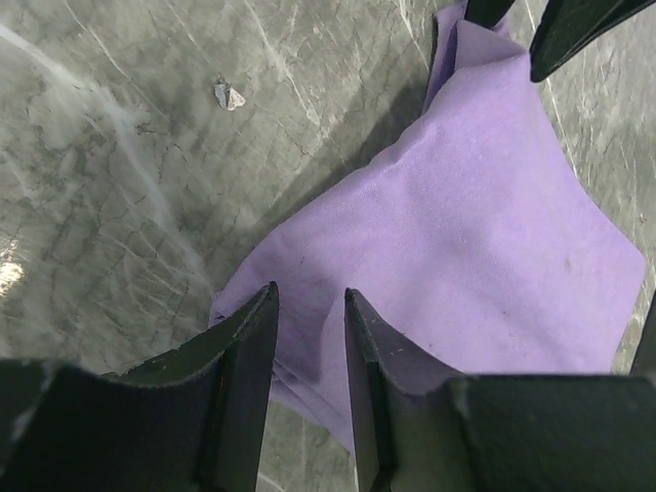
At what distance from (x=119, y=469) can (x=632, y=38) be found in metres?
0.45

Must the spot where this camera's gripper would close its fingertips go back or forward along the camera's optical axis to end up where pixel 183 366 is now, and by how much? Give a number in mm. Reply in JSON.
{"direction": "back", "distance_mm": 73}

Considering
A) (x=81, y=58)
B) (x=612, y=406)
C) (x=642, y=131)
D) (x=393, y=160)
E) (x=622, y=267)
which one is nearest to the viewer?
(x=612, y=406)

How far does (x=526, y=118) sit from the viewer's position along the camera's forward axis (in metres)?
0.18

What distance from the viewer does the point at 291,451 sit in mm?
178

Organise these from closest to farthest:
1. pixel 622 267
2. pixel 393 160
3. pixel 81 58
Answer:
pixel 81 58
pixel 393 160
pixel 622 267

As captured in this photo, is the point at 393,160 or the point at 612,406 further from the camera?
the point at 393,160

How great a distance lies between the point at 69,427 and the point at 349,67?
18.0 centimetres

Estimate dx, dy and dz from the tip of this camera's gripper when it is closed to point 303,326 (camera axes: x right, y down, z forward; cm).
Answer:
(-0.3, 1.4, 1.6)

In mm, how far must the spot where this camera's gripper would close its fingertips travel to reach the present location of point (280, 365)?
36

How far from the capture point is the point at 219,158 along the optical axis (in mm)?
154

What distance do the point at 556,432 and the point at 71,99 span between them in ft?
0.50

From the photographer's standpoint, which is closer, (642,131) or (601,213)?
(601,213)

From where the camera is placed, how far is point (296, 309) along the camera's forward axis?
6.45 inches

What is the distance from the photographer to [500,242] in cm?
18.8

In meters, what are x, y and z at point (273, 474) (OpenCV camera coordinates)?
(-0.023, 0.098, 0.174)

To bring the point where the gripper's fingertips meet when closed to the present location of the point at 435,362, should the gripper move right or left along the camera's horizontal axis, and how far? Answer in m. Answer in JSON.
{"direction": "right", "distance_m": 0.028}

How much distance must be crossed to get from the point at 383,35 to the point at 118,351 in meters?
0.18

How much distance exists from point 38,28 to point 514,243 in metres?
0.20

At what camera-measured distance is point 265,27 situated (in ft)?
0.53

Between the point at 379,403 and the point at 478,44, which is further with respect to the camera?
the point at 478,44

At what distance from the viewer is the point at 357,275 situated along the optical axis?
173 millimetres

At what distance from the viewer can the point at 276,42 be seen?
0.536 feet

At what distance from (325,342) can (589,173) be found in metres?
0.26

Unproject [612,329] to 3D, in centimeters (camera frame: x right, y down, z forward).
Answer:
(17.9, 5.1, 24.8)

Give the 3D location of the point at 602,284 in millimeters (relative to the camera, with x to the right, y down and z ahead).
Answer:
(172, 22, 248)

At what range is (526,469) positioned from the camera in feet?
0.10
